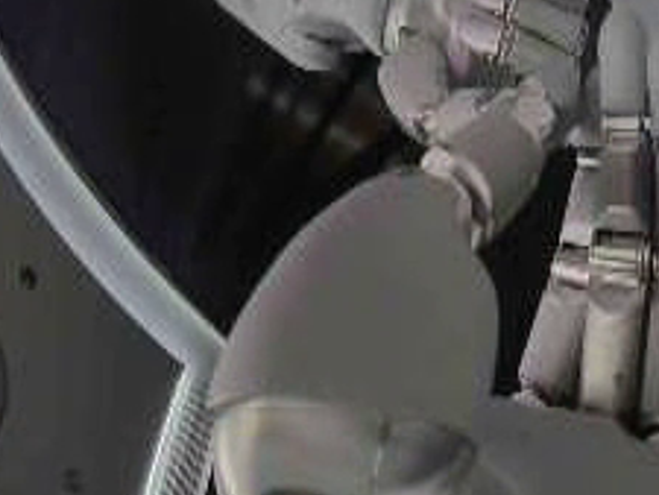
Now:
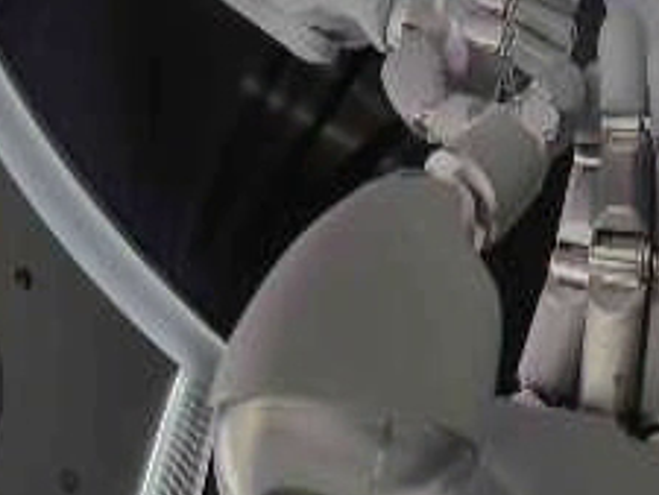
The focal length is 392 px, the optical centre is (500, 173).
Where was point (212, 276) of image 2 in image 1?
[214, 276]
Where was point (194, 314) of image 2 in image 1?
[197, 314]
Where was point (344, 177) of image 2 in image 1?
[340, 177]
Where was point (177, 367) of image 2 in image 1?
[180, 367]
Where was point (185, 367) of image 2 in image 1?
[189, 367]
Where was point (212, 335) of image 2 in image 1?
[214, 334]
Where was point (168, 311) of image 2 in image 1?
[171, 311]
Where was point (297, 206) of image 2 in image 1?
[300, 207]
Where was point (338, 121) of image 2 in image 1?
[341, 123]
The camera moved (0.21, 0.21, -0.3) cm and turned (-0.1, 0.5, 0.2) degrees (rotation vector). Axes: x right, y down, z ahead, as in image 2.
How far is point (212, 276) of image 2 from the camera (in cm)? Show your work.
In image 1: (214, 276)
Lens distortion: too large to triangulate
Estimated depth ≈ 154.3 cm
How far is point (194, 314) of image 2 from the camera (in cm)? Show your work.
In image 1: (197, 314)
Lens distortion: too large to triangulate
Estimated depth ≈ 157.5 cm
